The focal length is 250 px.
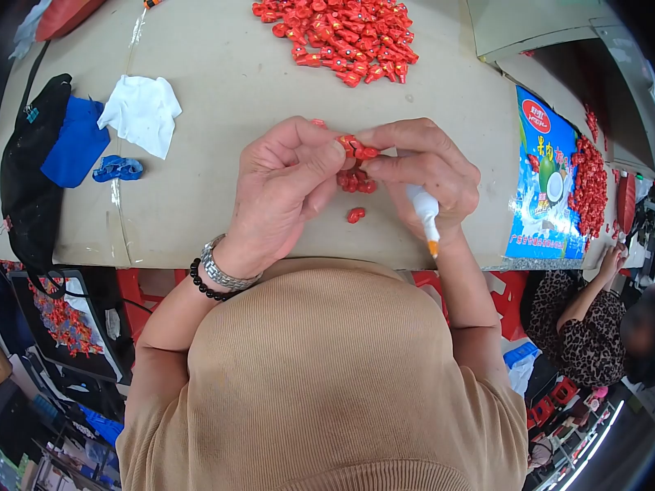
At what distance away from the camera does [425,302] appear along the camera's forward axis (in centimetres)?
22.2

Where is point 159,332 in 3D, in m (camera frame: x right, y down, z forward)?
(-0.184, 0.094, 0.220)

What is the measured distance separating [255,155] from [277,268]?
13.2 centimetres

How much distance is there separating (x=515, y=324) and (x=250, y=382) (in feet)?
3.612

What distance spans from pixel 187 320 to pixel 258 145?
0.174 m

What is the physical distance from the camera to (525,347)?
147.3 cm

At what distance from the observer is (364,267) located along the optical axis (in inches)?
11.03

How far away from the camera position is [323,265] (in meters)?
0.279

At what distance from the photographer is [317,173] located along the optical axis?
0.170 meters

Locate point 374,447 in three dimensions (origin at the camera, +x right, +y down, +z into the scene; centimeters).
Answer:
(3.2, 12.8, 12.0)

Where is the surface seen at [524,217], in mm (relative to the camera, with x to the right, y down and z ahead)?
(336, -52, 329)

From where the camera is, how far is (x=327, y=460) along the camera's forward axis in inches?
4.39

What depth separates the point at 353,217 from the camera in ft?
0.886

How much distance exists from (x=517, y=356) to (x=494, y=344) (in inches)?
70.89

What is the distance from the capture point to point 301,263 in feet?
0.898

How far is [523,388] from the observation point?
1.410 m
